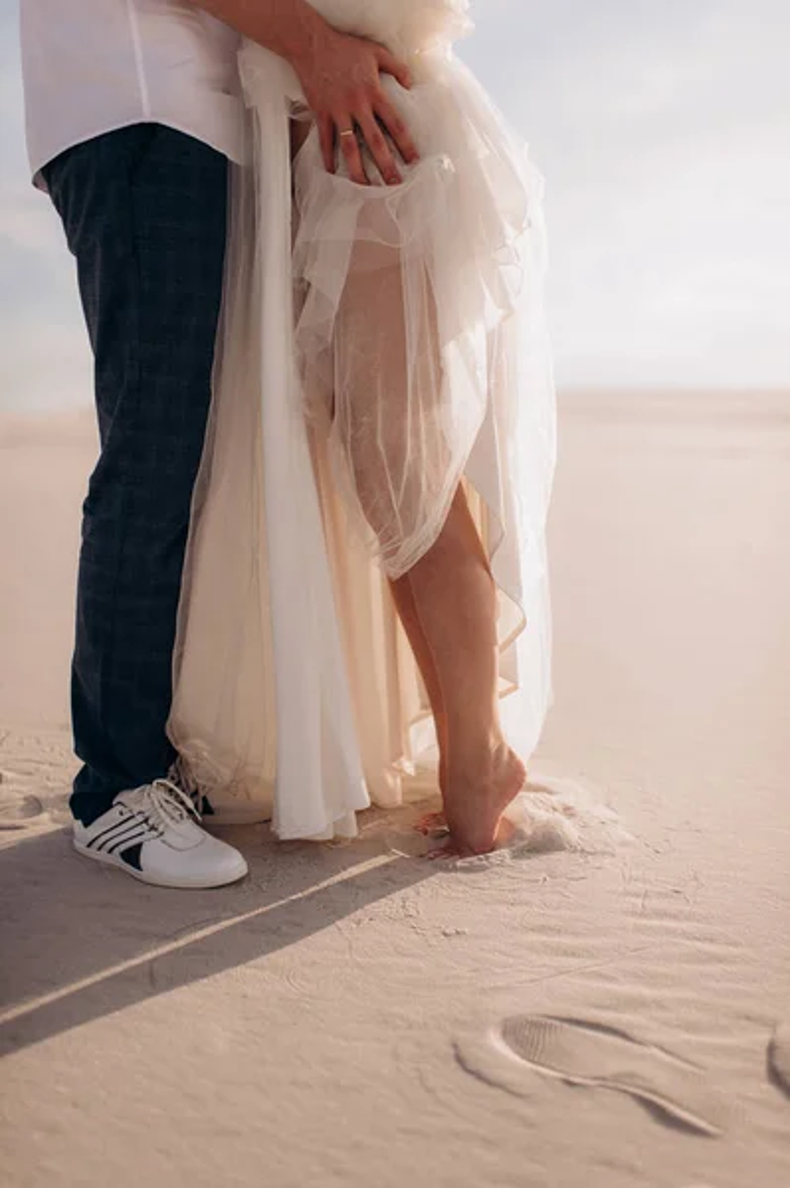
Tell me which of the spot at <529, 994> and the white sneaker at pixel <159, 840> is more distant from the lens.
white sneaker at pixel <159, 840>
Measure the white sneaker at pixel <159, 840> to the spot at <42, 147>, straight line. Answer in feet.
3.1
Need depth of the spot at <42, 147> from the camera. Answer in feet.
8.2
Not the pixel distance, the real one: how far is the spot at <529, 994> from the spot at <315, 676>, in feet?
1.8
Depth estimate for the spot at <315, 676>, please. Answer in feet.
8.2
